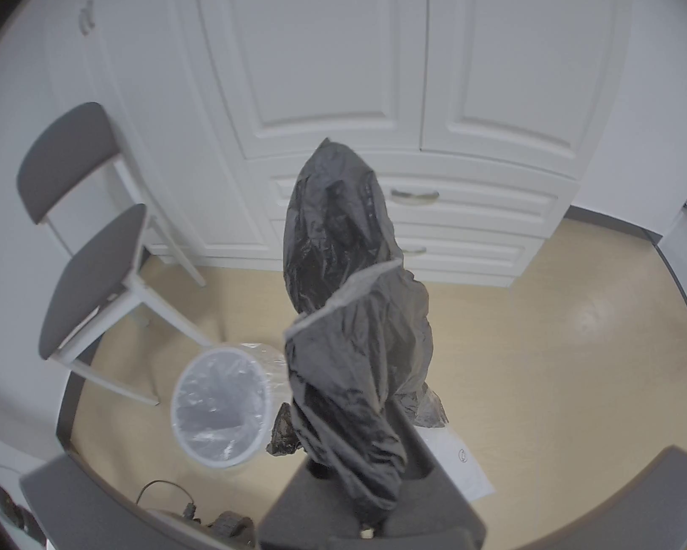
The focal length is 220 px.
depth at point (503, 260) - 56.4 cm
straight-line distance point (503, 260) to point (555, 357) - 37.3 cm
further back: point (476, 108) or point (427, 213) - Point (427, 213)
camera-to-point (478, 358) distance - 54.0 cm
